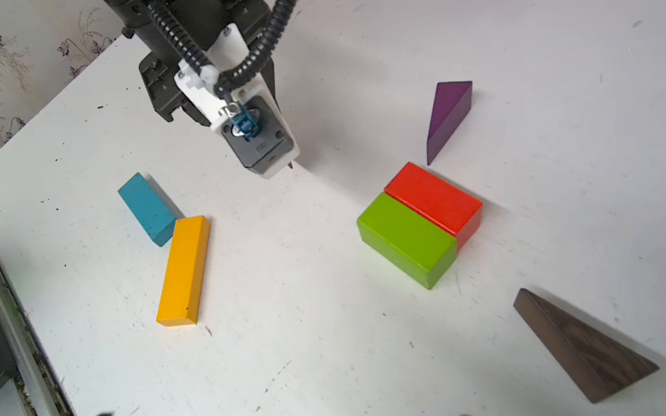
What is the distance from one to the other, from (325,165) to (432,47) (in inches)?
6.28

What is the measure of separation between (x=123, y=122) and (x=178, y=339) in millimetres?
303

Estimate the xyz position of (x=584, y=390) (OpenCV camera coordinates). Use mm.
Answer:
(133, 93, 226)

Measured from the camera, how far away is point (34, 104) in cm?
56.1

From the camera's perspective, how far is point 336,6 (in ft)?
1.565

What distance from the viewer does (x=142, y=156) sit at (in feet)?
1.372

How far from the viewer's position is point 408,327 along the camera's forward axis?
0.868 feet

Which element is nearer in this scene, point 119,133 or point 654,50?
point 654,50

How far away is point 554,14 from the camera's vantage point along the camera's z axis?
0.387m

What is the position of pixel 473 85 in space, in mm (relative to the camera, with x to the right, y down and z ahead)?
(120, -100, 363)

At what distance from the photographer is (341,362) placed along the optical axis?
10.25 inches

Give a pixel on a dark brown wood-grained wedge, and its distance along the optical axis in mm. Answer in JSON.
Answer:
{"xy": [580, 347], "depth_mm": 215}

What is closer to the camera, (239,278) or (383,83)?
(239,278)

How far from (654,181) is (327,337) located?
0.235 m

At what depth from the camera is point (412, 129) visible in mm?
352

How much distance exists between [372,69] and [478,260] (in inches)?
8.44

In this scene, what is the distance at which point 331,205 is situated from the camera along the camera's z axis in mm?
328

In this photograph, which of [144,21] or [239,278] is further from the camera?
[239,278]
